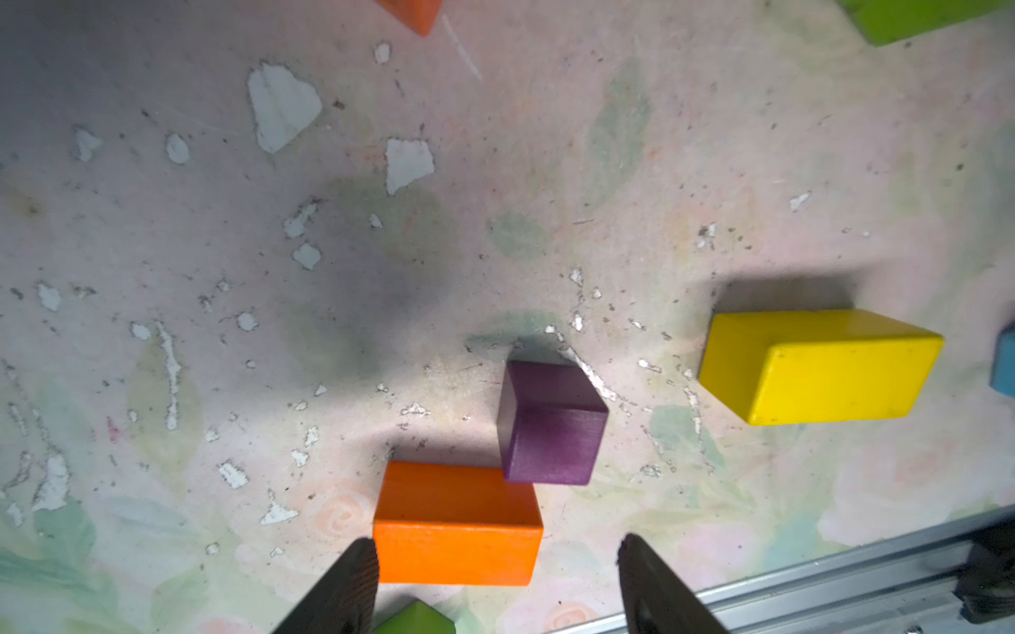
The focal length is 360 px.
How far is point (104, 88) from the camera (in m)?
0.091
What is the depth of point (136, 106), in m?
0.093
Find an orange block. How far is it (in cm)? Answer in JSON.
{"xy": [456, 520], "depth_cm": 12.3}
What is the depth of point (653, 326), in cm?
13.0
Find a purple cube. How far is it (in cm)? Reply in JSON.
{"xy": [551, 417], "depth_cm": 10.8}
